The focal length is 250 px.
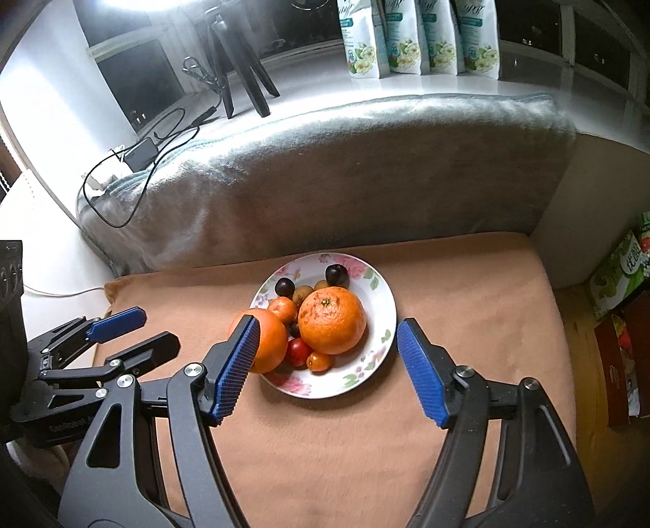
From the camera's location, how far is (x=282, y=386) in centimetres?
23.5

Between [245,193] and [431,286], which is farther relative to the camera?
[431,286]

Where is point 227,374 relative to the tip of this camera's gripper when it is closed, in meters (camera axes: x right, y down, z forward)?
(-0.035, 0.003, -0.055)

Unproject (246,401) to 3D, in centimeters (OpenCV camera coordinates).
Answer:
(-9.7, 17.3, 25.7)

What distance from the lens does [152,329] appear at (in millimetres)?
355

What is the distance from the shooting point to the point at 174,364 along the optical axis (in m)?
0.306

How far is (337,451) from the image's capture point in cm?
20.1

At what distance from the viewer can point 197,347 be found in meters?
0.315

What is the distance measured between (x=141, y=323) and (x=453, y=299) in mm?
321

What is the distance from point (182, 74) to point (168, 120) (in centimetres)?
34.1

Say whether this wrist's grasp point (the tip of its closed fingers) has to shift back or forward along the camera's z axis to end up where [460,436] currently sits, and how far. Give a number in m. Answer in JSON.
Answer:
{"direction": "back", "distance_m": 0.083}

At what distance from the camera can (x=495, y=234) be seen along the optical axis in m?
0.281

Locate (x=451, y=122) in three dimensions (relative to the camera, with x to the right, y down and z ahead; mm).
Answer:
(111, -121, 178)

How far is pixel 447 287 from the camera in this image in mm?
272

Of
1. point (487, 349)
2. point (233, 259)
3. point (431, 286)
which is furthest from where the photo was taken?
point (233, 259)

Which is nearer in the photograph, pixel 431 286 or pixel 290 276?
pixel 431 286

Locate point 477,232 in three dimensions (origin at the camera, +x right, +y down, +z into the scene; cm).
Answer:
(20.1, -3.4, 28.7)

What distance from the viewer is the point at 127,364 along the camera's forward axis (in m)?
0.095

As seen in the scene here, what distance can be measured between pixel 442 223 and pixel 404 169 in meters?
0.097

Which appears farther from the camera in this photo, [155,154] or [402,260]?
[155,154]

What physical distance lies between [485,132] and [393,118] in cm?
9.0

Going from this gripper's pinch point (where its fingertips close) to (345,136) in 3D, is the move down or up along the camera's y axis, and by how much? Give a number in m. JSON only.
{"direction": "up", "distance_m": 0.145}

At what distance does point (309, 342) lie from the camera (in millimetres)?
241

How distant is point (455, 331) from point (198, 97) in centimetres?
97.8

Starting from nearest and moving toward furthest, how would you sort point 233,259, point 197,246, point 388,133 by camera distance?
point 388,133, point 197,246, point 233,259

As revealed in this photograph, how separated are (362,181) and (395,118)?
7.4cm

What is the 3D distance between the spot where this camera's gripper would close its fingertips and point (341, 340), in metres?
0.110
